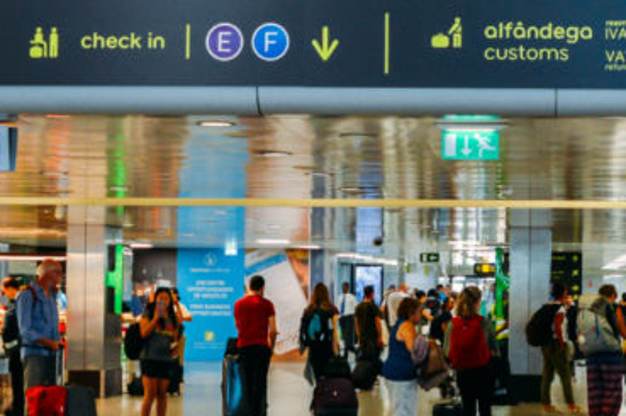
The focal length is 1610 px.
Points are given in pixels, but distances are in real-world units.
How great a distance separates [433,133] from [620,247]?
62.4 feet

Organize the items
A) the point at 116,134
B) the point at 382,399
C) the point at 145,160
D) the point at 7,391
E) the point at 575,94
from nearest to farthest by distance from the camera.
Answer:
the point at 575,94 → the point at 116,134 → the point at 145,160 → the point at 7,391 → the point at 382,399

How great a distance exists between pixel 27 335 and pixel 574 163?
7.22 m

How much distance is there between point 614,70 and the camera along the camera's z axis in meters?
8.86

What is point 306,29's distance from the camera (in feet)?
29.8

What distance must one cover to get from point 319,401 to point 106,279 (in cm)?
570

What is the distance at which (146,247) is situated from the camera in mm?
36963

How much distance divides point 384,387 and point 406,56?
19637 millimetres

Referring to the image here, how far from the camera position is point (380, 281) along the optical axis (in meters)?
49.3

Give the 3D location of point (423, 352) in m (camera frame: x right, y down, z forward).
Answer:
(1.06, 1.38, 15.53)

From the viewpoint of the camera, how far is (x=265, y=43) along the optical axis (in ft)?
29.9

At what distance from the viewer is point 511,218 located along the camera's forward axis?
22.1 m

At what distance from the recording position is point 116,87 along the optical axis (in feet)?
30.4

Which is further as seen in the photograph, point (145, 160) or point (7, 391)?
point (7, 391)

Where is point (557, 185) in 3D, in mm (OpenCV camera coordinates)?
(2346, -210, 15370)

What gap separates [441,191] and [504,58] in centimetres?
769

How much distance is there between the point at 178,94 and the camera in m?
9.23

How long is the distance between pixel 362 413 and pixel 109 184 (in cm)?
680

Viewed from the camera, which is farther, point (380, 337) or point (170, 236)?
point (170, 236)

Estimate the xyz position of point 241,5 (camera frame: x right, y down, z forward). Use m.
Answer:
(-0.41, -1.15, 9.15)

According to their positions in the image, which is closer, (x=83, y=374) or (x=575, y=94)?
(x=575, y=94)

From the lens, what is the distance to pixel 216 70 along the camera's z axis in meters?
9.13

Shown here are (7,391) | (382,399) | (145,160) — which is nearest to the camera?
(145,160)
